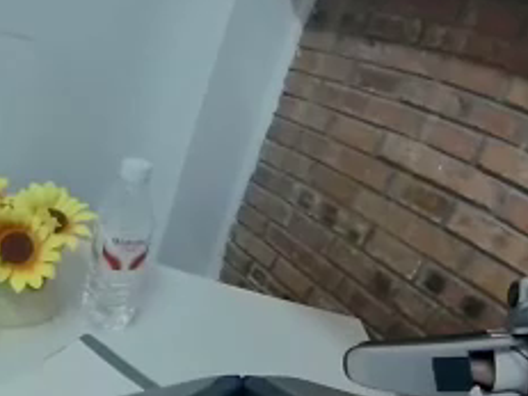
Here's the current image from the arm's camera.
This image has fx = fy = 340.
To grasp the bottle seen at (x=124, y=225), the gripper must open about 6.3 centimetres.
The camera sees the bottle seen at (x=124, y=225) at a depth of 35.6 centimetres.
